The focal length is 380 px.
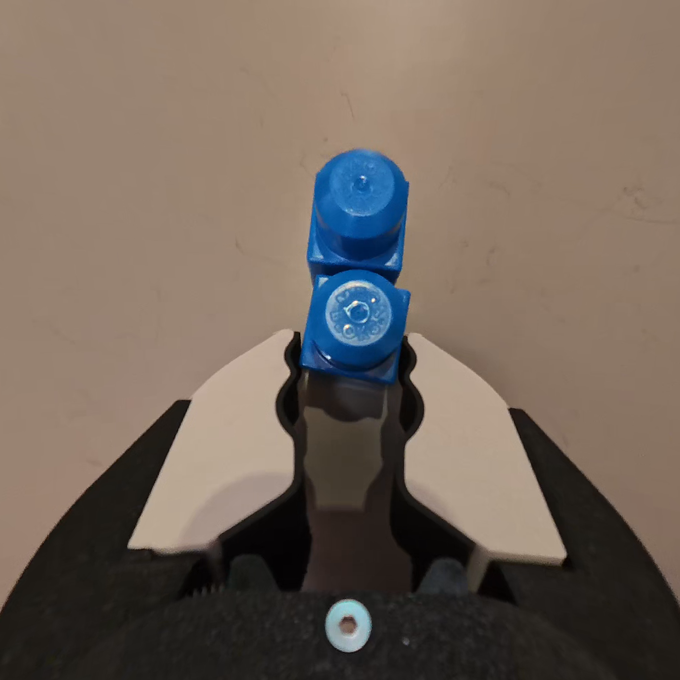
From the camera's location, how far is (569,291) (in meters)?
0.162

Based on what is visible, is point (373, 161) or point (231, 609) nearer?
point (231, 609)

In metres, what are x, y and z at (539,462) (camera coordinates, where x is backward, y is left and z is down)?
(-0.076, -0.042, 0.026)

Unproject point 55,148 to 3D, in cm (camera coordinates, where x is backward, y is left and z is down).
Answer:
(-17.4, 12.1, -8.1)

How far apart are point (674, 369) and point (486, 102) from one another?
142mm

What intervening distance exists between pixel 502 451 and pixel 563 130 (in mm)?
165

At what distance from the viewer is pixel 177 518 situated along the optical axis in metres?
0.065

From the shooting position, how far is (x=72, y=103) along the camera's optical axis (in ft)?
0.581

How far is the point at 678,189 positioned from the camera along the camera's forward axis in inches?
6.63

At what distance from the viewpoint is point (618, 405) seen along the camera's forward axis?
0.153 meters

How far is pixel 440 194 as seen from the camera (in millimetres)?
169

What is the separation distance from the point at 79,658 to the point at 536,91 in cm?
23.5

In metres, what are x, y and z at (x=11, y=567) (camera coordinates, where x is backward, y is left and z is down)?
(-0.145, 0.126, 0.088)

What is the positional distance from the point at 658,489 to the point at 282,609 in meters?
0.172

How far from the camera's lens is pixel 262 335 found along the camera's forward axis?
160 millimetres

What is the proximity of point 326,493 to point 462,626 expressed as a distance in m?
0.107

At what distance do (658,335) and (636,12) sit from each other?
0.498 feet

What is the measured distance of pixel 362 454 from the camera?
151 mm

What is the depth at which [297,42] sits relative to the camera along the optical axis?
18.1cm
